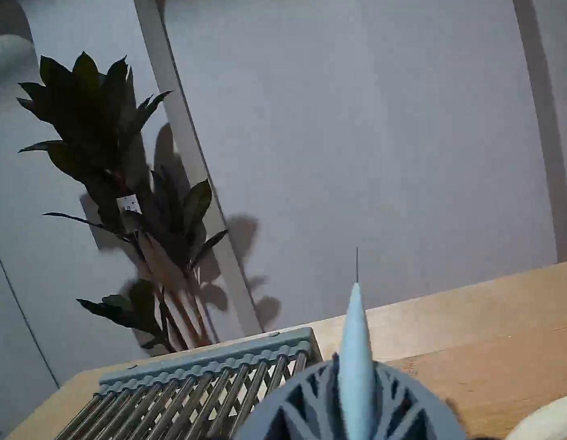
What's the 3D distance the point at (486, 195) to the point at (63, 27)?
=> ~1.7 meters
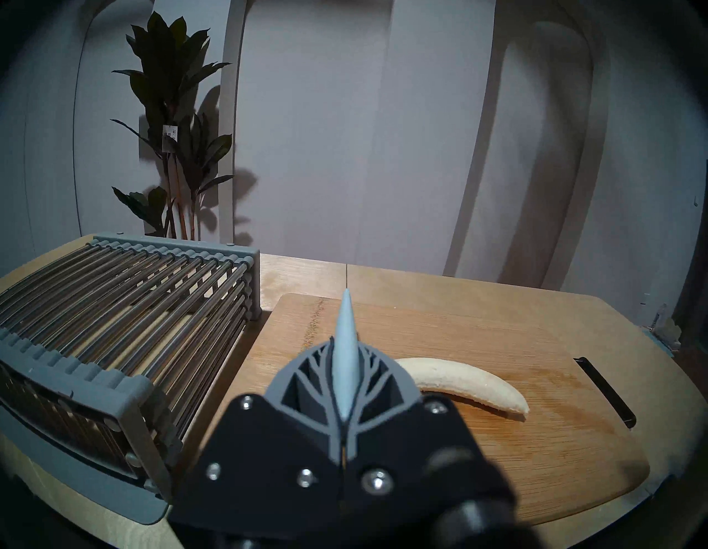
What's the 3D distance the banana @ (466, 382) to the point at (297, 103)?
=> ~1.6 meters
